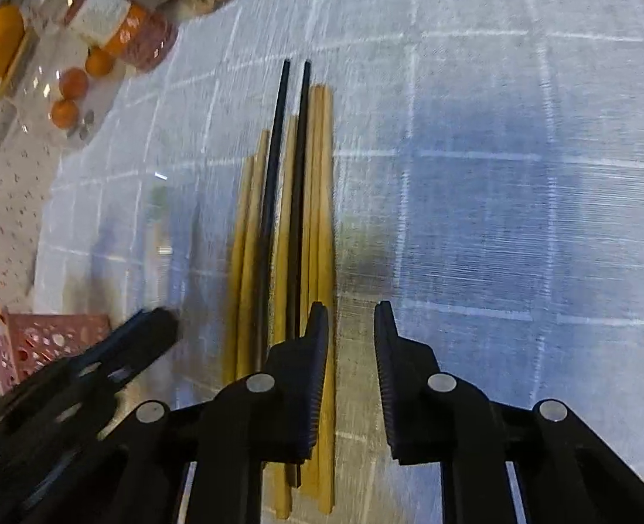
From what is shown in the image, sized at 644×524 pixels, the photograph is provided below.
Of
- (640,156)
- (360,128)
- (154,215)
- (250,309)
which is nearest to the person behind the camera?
(640,156)

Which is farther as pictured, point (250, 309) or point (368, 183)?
point (250, 309)

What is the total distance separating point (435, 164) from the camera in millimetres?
159

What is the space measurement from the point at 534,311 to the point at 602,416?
64mm

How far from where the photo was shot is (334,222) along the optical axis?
18.1 centimetres

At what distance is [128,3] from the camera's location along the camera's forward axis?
0.21 m

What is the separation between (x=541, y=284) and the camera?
0.442 ft

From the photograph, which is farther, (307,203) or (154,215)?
(154,215)

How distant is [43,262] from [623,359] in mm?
544

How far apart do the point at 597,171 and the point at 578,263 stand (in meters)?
0.04

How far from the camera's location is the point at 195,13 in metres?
0.26

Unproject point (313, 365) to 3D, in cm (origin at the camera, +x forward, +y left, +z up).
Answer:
(9.3, 0.2, -2.7)

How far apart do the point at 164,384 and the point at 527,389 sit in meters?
0.23

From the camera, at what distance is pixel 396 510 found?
15.5 cm

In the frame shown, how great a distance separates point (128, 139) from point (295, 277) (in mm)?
217

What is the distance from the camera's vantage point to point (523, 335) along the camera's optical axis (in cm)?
13.7

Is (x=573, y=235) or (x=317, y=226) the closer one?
(x=573, y=235)

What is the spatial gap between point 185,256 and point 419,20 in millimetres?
206

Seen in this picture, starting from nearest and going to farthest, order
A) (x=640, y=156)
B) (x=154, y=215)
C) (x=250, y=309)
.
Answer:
1. (x=640, y=156)
2. (x=250, y=309)
3. (x=154, y=215)

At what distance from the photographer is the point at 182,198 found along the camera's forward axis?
23.4 cm

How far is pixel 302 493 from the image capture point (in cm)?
17.8

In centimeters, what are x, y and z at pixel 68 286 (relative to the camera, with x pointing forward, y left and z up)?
(31.3, 26.9, -3.3)

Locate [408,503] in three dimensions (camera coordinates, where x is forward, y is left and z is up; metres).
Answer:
(0.152, -0.041, -0.126)
